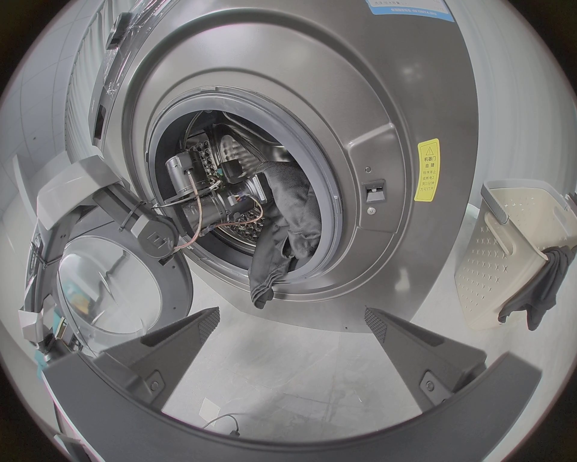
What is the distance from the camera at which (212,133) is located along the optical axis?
0.418m

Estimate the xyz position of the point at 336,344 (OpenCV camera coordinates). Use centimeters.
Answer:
(14.3, 34.3, 40.0)

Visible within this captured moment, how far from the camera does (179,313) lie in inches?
13.35

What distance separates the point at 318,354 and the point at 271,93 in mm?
577

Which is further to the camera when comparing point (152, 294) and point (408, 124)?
point (152, 294)

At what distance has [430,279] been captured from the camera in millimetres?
171

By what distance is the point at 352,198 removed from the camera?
0.141 metres

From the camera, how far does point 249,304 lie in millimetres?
472

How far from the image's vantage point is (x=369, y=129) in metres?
0.098

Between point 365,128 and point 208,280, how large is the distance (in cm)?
50.8

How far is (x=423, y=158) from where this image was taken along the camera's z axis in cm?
9.0

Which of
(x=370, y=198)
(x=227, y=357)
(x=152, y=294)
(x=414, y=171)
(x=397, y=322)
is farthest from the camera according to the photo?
(x=227, y=357)

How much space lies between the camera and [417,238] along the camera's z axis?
13.9 cm

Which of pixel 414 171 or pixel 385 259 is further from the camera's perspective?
pixel 385 259

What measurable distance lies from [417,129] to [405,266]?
0.160 metres

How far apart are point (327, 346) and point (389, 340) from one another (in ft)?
1.489

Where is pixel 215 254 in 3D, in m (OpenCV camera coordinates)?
(-0.162, 0.050, 0.323)

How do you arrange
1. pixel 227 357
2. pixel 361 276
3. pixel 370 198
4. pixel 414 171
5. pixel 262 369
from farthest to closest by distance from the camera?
pixel 227 357, pixel 262 369, pixel 361 276, pixel 370 198, pixel 414 171

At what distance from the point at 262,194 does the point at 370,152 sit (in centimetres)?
16.3

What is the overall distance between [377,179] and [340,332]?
18.84 inches

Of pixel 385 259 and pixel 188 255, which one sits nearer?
pixel 385 259

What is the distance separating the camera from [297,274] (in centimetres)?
26.3

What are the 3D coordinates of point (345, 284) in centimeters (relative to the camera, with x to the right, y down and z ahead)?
(9.2, 8.5, 23.8)
